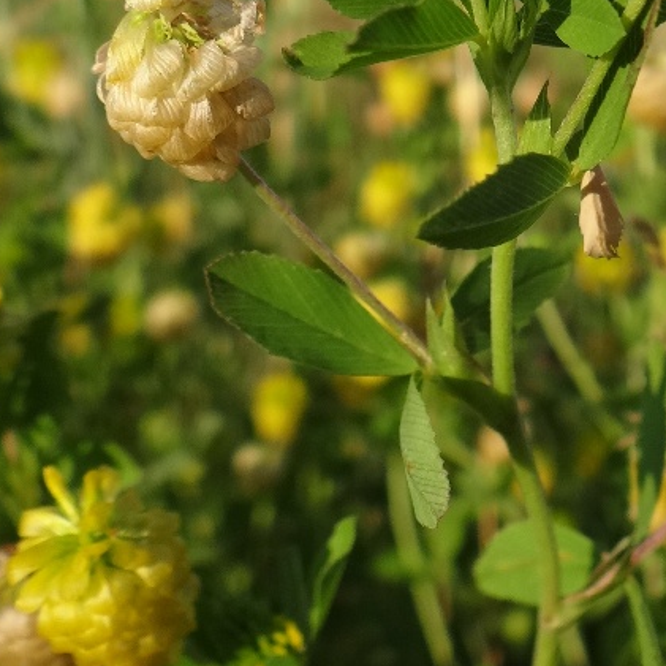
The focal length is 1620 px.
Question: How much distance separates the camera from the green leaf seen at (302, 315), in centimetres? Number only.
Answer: 8.7

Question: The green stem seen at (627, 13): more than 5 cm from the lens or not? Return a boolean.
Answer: true

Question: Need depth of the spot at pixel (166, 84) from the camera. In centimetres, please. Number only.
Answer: 8.0

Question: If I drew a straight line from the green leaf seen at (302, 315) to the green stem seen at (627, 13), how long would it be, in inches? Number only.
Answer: 1.0

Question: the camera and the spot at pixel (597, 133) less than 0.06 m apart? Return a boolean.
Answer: false

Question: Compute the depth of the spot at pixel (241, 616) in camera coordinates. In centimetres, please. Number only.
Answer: 10.2

